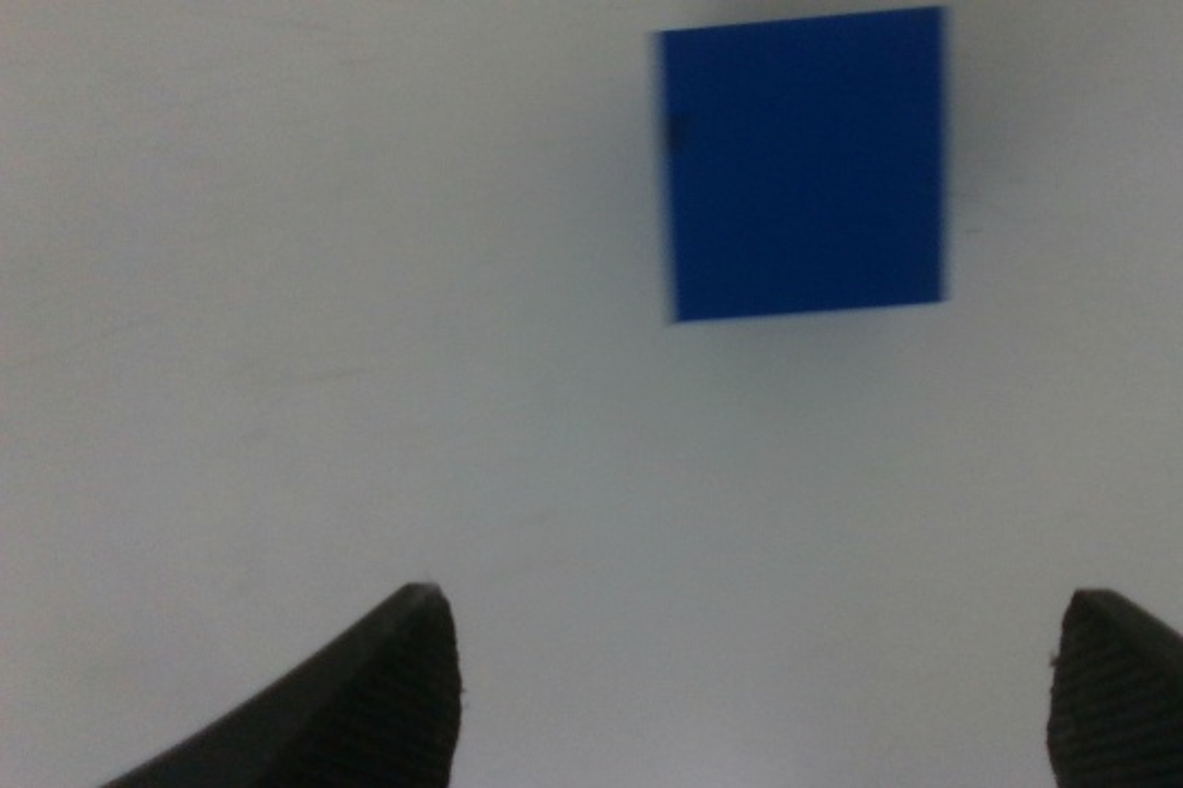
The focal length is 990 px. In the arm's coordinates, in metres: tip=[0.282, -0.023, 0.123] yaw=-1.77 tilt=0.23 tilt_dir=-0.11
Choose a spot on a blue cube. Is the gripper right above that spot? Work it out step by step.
Blue cube: pixel (800, 97)
Spot straight below the gripper: (737, 477)
Error right in the image ≈ 0.010 m
Error up in the image ≈ 0.077 m
Image right, in the arm's axes = (cos(yaw), sin(yaw)) = (cos(-1.77), sin(-1.77)) = (-0.198, -0.980)
Image up, in the arm's axes = (-sin(yaw), cos(yaw)) = (0.980, -0.198)
Move = error right × image right + error up × image up = 0.010 × (-0.198, -0.980) + 0.077 × (0.980, -0.198) = (0.073, -0.025) m
Target = tip + move = (0.282, -0.023) + (0.073, -0.025) = (0.355, -0.048) m
Distance to move = √(0.073² + (-0.025)²) = 0.077 m
Lined up (within 0.02 m)? 0.077 ≥ 0.02, so no
